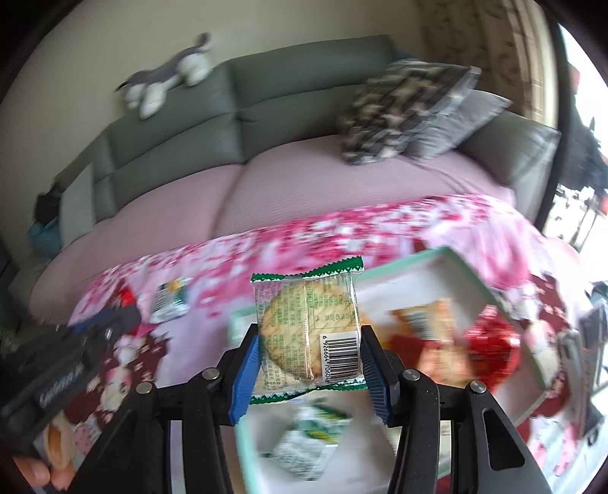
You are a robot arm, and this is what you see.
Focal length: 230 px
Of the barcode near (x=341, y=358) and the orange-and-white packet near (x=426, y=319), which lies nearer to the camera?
The barcode.
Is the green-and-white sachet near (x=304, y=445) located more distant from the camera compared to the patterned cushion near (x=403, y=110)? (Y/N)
N.
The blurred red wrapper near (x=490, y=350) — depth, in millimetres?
156 millimetres.
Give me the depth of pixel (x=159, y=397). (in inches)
2.5 inches.
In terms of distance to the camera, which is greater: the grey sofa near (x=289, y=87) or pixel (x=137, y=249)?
The grey sofa near (x=289, y=87).
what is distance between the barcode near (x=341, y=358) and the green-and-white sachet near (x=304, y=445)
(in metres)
0.119 metres.
